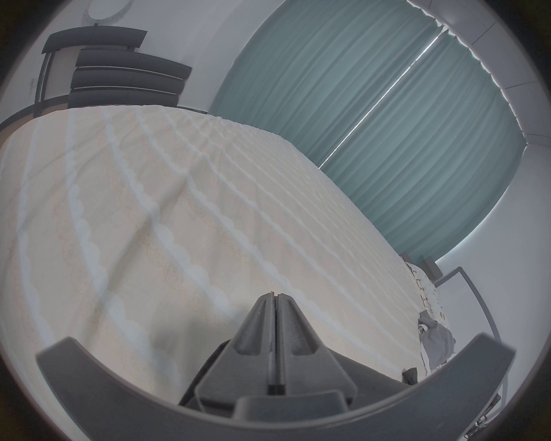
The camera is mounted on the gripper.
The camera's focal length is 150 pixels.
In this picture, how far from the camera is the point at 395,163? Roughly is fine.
109 centimeters
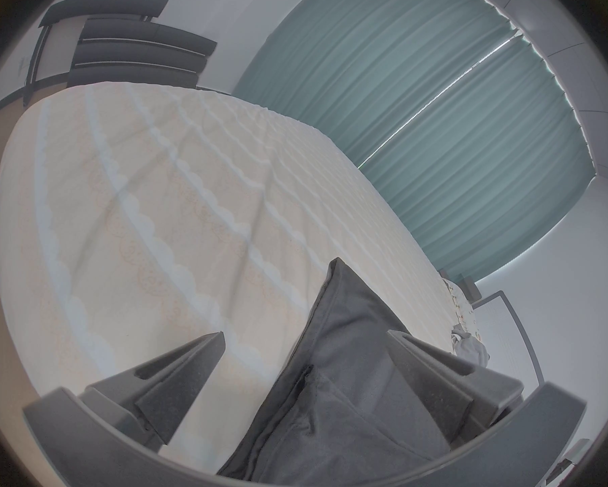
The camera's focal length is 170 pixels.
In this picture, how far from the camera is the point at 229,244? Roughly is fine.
16 centimeters
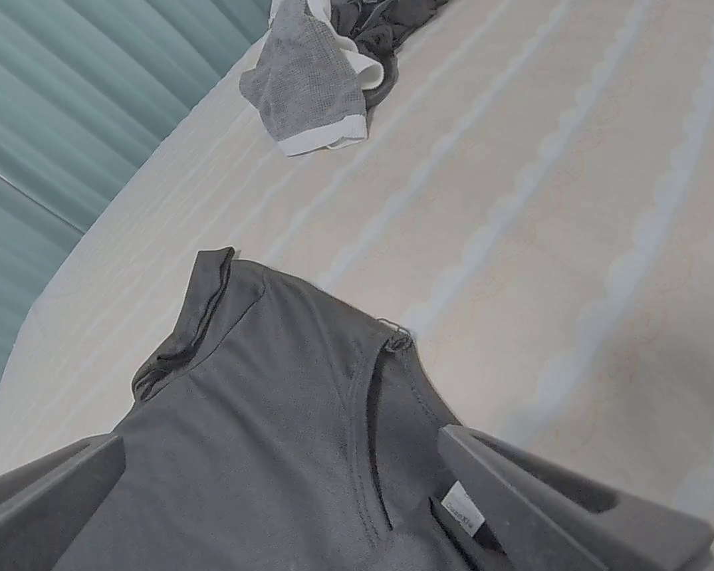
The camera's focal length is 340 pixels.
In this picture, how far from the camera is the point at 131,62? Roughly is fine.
105 centimeters
